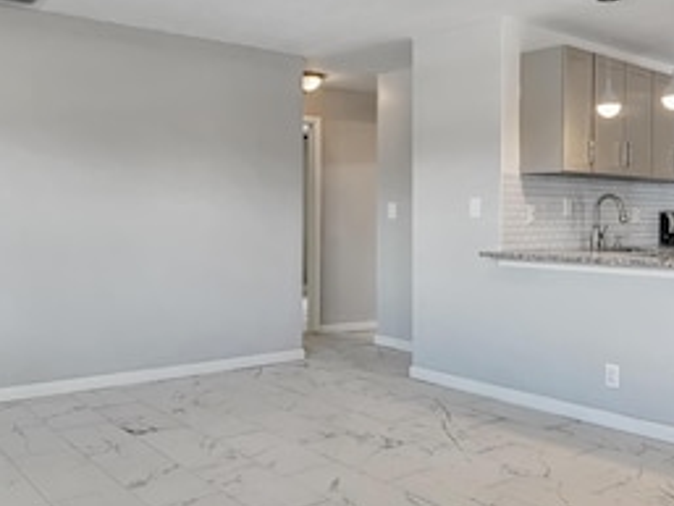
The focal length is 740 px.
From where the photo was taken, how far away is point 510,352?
4558 millimetres

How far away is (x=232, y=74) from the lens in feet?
17.3

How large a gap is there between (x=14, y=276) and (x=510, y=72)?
3.30 meters

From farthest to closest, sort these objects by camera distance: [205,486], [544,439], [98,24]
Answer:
[98,24] > [544,439] > [205,486]

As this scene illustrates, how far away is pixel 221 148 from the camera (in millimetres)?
5250

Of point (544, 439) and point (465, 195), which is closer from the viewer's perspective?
point (544, 439)

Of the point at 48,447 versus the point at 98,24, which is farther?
the point at 98,24

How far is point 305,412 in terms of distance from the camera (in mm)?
4258

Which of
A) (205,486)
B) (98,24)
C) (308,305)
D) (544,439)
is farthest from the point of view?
(308,305)

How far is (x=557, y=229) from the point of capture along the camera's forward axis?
5.12 meters

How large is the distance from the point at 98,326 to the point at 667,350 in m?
3.34

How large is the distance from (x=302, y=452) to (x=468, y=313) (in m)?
1.69

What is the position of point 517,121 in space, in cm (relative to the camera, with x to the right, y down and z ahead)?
(114, -85, 469)

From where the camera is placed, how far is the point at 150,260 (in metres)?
4.95

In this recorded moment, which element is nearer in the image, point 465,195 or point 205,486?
point 205,486

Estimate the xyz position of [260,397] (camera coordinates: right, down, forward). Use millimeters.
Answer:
(-482, 881, 4584)

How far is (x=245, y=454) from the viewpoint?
3522 millimetres

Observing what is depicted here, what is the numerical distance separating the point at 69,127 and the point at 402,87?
308 cm

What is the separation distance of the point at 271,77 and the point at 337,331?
2.75 m

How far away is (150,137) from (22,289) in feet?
4.26

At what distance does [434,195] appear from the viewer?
5.01 metres

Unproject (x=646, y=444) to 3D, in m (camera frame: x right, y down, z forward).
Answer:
(1.53, 0.94, 3.80)

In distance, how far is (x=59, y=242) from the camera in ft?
14.9
